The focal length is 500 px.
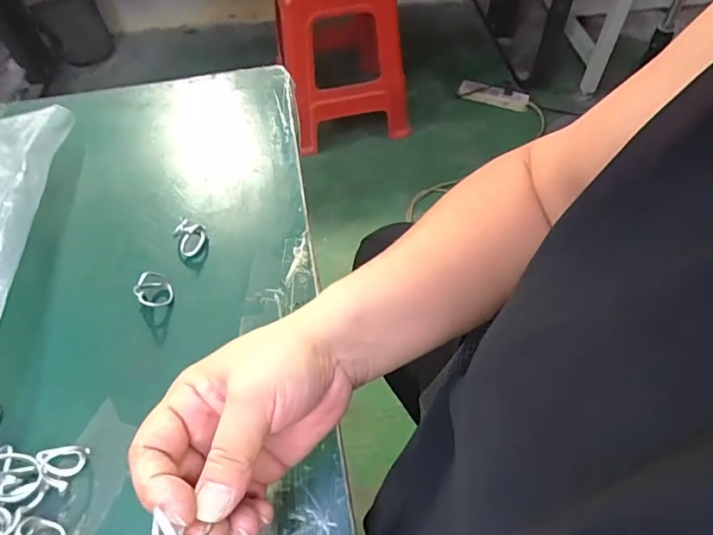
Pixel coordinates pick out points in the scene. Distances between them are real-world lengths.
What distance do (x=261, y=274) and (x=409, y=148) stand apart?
1.224 metres

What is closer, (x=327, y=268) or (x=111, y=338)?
(x=111, y=338)

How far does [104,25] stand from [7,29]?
0.322m

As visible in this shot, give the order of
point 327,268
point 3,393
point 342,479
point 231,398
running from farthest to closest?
point 327,268, point 3,393, point 342,479, point 231,398

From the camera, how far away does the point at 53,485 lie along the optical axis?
0.284 meters

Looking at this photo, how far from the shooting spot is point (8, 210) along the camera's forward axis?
0.346 metres

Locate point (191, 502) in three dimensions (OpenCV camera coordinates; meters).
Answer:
(-0.069, 0.098, 0.207)

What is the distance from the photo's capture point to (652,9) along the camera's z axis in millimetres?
1888

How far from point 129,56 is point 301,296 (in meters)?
1.642

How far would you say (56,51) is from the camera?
1.722m

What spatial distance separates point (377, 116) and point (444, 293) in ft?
4.339

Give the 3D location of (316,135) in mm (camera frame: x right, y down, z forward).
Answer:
(-122, -400, 1507)

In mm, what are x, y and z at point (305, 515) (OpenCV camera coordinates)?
(-28, 137, 275)

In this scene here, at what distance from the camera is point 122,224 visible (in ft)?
1.353

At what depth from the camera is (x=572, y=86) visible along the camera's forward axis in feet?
5.589

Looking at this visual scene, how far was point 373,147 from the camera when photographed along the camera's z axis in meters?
1.550

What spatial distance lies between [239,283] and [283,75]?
0.250m

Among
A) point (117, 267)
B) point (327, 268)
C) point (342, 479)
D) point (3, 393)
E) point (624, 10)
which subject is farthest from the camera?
point (624, 10)

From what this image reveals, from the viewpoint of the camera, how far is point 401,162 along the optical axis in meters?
1.481

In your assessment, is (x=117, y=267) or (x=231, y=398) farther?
(x=117, y=267)

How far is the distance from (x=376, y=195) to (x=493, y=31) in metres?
1.320

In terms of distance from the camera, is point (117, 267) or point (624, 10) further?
point (624, 10)

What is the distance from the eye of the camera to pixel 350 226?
1.334 meters
